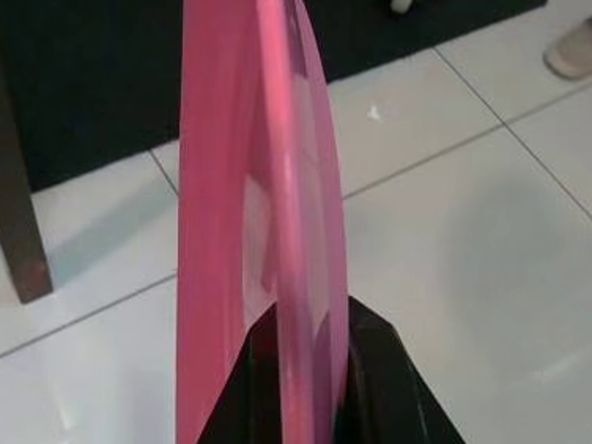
[INFO] depth order the spot at pixel (120, 443) vs the spot at pixel (52, 199) - farther: spot at pixel (52, 199)
[INFO] Distance (the spot at pixel (455, 59), the spot at pixel (120, 443)) (cm): 82.6
[INFO] depth of the spot at pixel (455, 59) (cm): 111.3
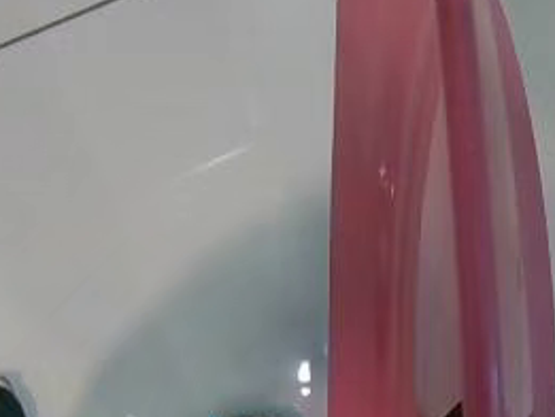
[INFO] Distance (the spot at pixel (39, 239), the spot at pixel (254, 373)) (cm): 18.5
[INFO] depth of the spot at pixel (215, 58) (cm): 66.7
